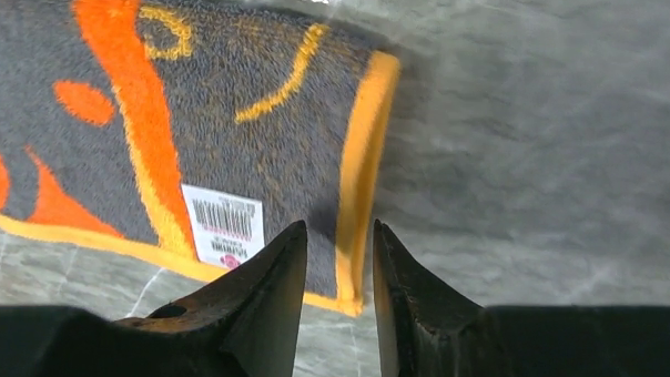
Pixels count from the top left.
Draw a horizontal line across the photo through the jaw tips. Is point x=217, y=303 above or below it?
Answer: below
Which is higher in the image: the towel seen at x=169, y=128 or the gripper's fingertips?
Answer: the towel seen at x=169, y=128
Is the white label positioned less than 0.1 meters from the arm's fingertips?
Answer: yes
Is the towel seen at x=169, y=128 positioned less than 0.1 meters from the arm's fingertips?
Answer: yes
